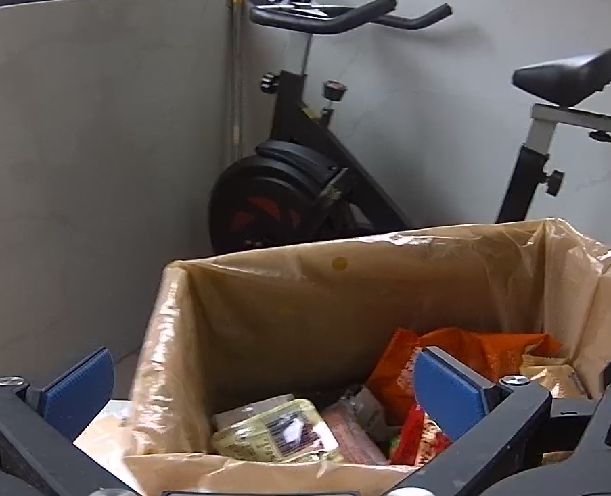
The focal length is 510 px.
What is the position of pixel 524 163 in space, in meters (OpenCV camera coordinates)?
(0.442, -0.166, 0.932)

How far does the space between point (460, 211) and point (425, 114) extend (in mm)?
277

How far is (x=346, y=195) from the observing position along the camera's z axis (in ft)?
3.880

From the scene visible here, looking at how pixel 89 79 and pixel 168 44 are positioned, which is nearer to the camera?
pixel 89 79

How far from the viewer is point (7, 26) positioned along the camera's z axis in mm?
840

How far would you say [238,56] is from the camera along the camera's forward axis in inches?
57.58

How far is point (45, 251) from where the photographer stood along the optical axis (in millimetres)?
1058

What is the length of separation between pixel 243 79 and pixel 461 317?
130.1 centimetres

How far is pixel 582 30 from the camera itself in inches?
38.07

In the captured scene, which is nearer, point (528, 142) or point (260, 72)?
point (528, 142)

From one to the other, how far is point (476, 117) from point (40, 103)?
3.439 ft

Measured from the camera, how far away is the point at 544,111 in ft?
2.857

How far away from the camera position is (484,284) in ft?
1.186

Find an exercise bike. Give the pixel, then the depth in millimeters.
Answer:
(340, 155), 1162 millimeters

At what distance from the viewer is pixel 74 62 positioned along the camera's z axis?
1.016 metres

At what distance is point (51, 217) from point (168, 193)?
38.3 cm

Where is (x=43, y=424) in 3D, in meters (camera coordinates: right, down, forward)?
(-0.045, 0.031, 0.075)

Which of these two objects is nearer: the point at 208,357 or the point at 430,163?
the point at 208,357

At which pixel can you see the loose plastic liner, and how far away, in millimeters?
(164, 372), 250 millimeters
